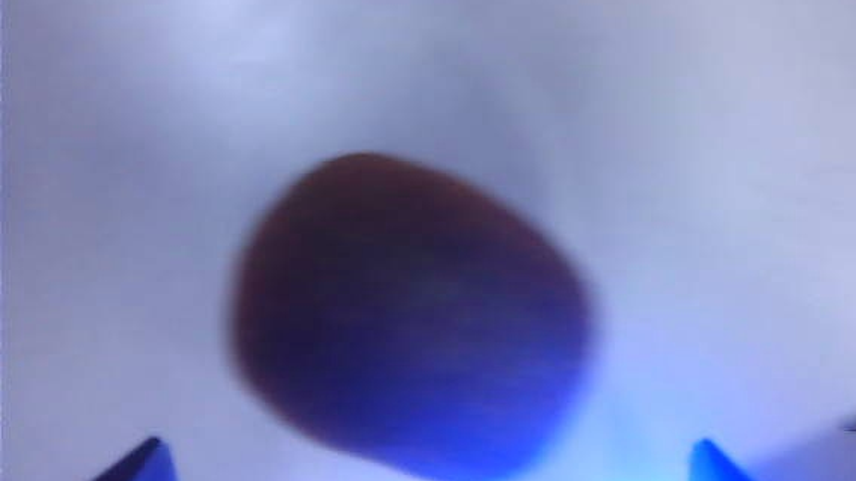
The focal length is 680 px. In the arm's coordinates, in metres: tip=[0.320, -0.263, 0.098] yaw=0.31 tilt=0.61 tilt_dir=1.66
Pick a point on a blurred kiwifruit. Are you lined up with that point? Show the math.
Blurred kiwifruit: pixel (410, 317)
Going straight down, the gripper lands at: (410, 357)
Offset right in the image ≈ 0.000 m
Offset up in the image ≈ 0.009 m
Image right, in the arm's axes = (cos(yaw), sin(yaw)) = (cos(0.31), sin(0.31)) = (0.952, 0.305)
Image up, in the arm's axes = (-sin(yaw), cos(yaw)) = (-0.305, 0.952)
Move = offset right × image right + offset up × image up = 0.000 × (0.952, 0.305) + 0.009 × (-0.305, 0.952) = (-0.003, 0.009) m
Goal = tip + move = (0.320, -0.263) + (-0.003, 0.009) = (0.317, -0.254) m
Distance to move = √((-0.003)² + 0.009²) = 0.009 m
Lined up (within 0.02 m)? 0.009 < 0.02, so yes
